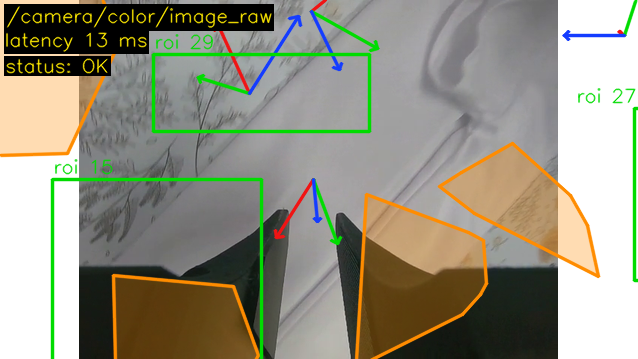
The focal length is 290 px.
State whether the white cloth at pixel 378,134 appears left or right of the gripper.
right
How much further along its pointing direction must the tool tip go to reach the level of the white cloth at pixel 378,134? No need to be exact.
approx. 0.08 m
